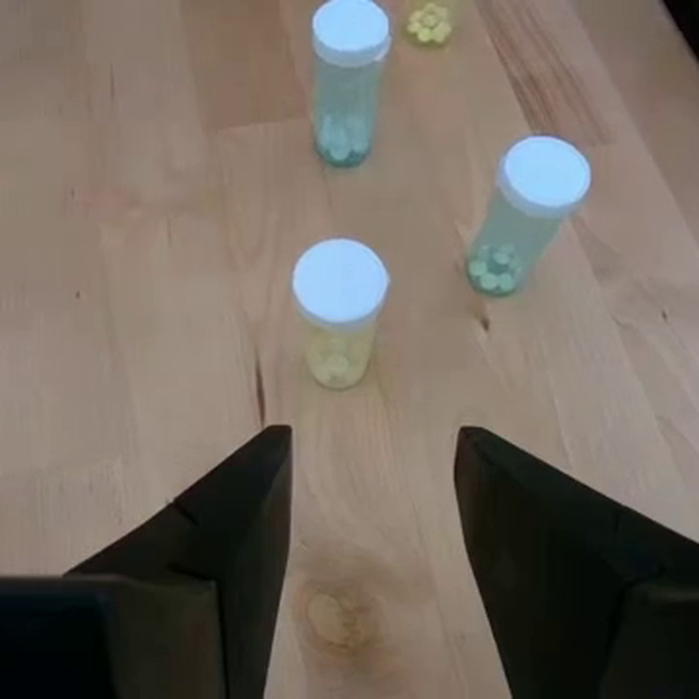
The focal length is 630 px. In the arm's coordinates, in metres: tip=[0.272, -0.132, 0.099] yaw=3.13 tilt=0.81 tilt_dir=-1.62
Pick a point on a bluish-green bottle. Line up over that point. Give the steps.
Bluish-green bottle: at (350, 82)
Going straight down, the gripper lands at: (337, 561)
Error right in the picture: about 0.004 m
Error up in the picture: about 0.162 m
Picture right, in the arm's axes = (cos(yaw), sin(yaw)) = (cos(3.13), sin(3.13)) = (-1.000, 0.012)
Picture up, in the arm's axes = (-sin(yaw), cos(yaw)) = (-0.012, -1.000)
Move = error right * picture right + error up * picture up = 0.004 * (-1.000, 0.012) + 0.162 * (-0.012, -1.000) = (-0.006, -0.162) m
Target = tip + move = (0.272, -0.132) + (-0.006, -0.162) = (0.266, -0.294) m
Length of the move = sqrt((-0.006)^2 + (-0.162)^2) = 0.162 m
Lined up before the move (within 0.02 m)? 0.162 >= 0.02, so no
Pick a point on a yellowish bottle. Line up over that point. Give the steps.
Yellowish bottle: at (340, 309)
Going straight down, the gripper lands at: (337, 561)
Error right in the picture: about -0.002 m
Error up in the picture: about 0.059 m
Picture right, in the arm's axes = (cos(yaw), sin(yaw)) = (cos(3.13), sin(3.13)) = (-1.000, 0.012)
Picture up, in the arm's axes = (-sin(yaw), cos(yaw)) = (-0.012, -1.000)
Move = error right * picture right + error up * picture up = -0.002 * (-1.000, 0.012) + 0.059 * (-0.012, -1.000) = (0.001, -0.059) m
Target = tip + move = (0.272, -0.132) + (0.001, -0.059) = (0.273, -0.191) m
Length of the move = sqrt(0.001^2 + (-0.059)^2) = 0.059 m
Lined up before the move (within 0.02 m)? 0.059 >= 0.02, so no
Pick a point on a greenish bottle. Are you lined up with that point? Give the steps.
Greenish bottle: at (531, 210)
Going straight down, the gripper lands at: (337, 561)
Error right in the picture: about 0.059 m
Error up in the picture: about 0.097 m
Picture right, in the arm's axes = (cos(yaw), sin(yaw)) = (cos(3.13), sin(3.13)) = (-1.000, 0.012)
Picture up, in the arm's axes = (-sin(yaw), cos(yaw)) = (-0.012, -1.000)
Move = error right * picture right + error up * picture up = 0.059 * (-1.000, 0.012) + 0.097 * (-0.012, -1.000) = (-0.060, -0.096) m
Target = tip + move = (0.272, -0.132) + (-0.060, -0.096) = (0.212, -0.228) m
Length of the move = sqrt((-0.060)^2 + (-0.096)^2) = 0.113 m
Lined up (within 0.02 m)? 0.113 >= 0.02, so no
